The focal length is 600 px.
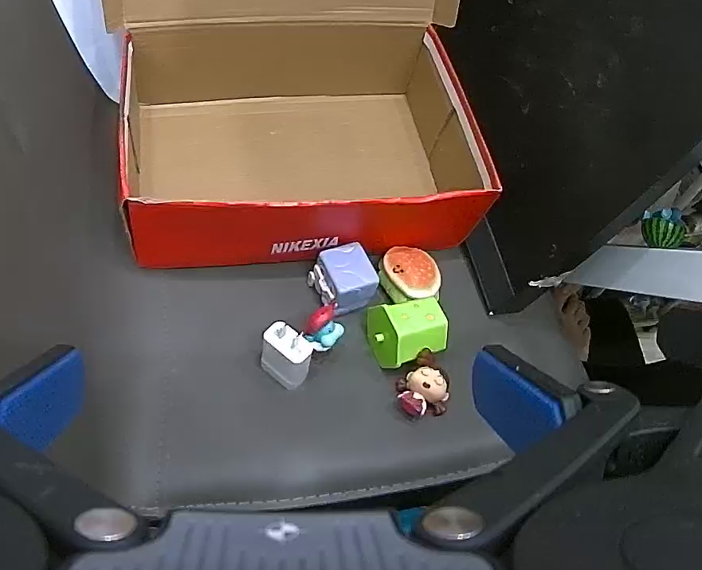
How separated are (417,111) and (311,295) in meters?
0.284

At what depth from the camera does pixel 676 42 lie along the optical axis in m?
0.422

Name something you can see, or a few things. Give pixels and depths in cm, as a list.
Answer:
- open red shoe box (311,224): 57.6 cm
- lilac cube toy (347,275): 58.1 cm
- burger toy (411,273): 61.8 cm
- green block toy (405,330): 55.0 cm
- watermelon toy (661,228): 51.6 cm
- white charger (284,354): 53.6 cm

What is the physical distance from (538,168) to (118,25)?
1.582 ft

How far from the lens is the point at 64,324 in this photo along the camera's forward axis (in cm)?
44.7

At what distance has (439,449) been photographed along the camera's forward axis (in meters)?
0.568

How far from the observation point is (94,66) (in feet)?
2.081

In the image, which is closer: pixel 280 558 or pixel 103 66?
pixel 280 558

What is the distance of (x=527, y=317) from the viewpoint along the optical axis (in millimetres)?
666

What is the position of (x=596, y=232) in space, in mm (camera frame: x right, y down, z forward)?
(239, -45, 547)

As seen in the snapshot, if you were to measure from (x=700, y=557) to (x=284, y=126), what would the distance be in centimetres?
71.1

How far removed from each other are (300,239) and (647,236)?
34.7 cm

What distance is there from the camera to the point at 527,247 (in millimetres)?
621

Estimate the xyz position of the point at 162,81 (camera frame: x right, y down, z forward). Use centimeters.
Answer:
(-22.2, -24.1, 66.2)

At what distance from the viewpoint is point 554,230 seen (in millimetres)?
593

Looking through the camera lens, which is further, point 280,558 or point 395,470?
point 395,470

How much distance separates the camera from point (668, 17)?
0.424m

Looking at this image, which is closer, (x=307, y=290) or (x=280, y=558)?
(x=280, y=558)
